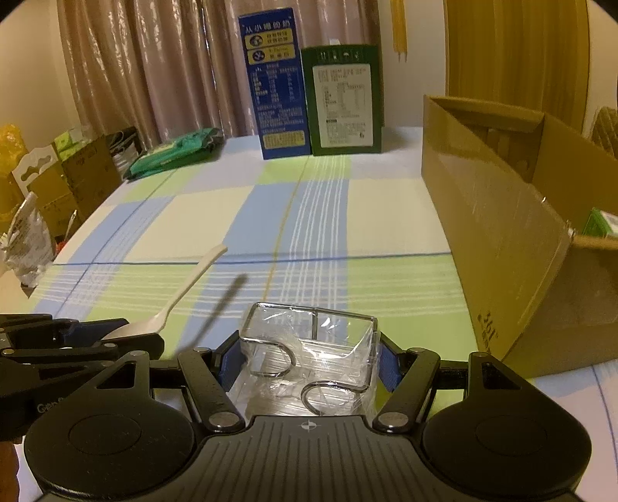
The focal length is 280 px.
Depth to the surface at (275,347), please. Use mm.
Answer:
132 millimeters
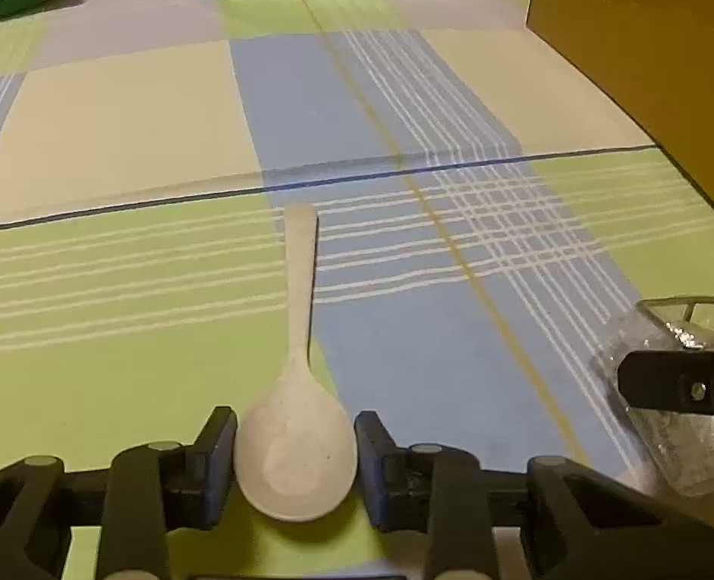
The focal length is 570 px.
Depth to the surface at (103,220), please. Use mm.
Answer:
229 millimeters
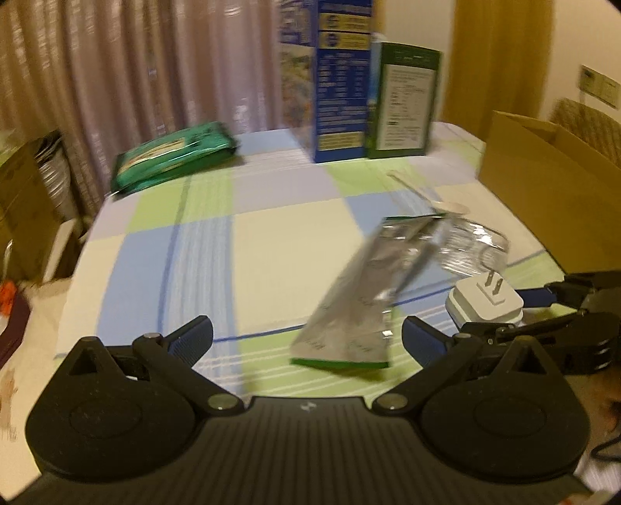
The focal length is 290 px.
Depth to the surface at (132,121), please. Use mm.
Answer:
1049 millimeters
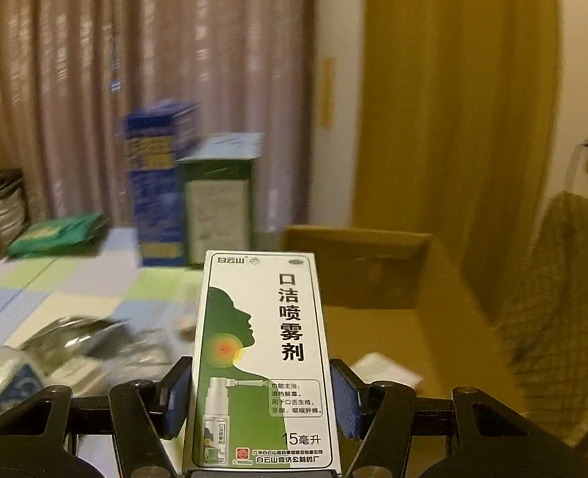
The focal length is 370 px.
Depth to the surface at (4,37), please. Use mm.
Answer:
1219 millimeters
